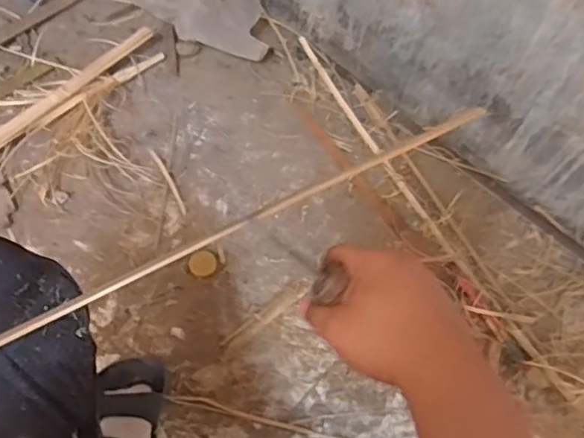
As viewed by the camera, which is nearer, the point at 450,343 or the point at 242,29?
the point at 450,343

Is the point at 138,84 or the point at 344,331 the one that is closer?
the point at 344,331

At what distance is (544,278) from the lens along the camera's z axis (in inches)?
34.95

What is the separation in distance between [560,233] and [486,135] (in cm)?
18.1

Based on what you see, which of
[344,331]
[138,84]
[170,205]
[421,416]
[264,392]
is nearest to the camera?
[421,416]

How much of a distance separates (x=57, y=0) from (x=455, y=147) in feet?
2.393

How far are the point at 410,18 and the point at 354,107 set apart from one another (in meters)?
0.181

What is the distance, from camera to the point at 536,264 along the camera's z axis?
0.900 metres

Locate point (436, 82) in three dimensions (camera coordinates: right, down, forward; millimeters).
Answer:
(218, -208, 922)

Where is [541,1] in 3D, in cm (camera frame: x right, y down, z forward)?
(29.5, -25.8, 72.7)

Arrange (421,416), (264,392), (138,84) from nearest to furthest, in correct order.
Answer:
(421,416) → (264,392) → (138,84)

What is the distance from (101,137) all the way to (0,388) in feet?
1.936

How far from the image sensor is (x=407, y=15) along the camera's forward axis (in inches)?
34.48

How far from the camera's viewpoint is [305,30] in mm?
1043

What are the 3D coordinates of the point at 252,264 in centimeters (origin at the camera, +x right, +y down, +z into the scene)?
(-5.7, 6.6, 85.8)

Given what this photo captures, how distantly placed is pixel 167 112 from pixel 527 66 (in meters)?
0.536

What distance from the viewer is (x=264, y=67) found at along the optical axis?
103.9cm

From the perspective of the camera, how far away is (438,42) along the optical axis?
2.863ft

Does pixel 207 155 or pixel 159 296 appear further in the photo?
pixel 207 155

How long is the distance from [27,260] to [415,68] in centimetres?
68.4

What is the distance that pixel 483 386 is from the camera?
34.2 centimetres

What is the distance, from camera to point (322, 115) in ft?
3.273

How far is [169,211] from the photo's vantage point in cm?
88.2
